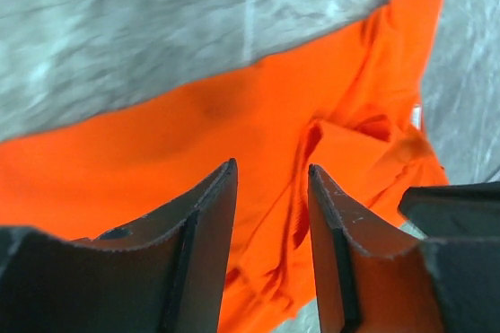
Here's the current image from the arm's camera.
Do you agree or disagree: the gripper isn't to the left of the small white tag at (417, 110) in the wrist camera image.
disagree
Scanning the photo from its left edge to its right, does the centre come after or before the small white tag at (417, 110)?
before
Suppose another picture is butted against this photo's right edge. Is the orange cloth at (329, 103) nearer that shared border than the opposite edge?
yes
